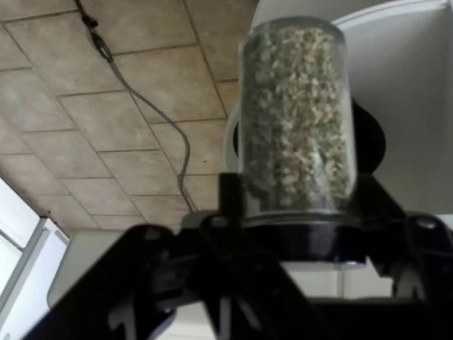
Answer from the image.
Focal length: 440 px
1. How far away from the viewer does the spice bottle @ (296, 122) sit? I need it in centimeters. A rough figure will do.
Approximately 14 cm.
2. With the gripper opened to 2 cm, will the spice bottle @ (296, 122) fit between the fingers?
Nope.
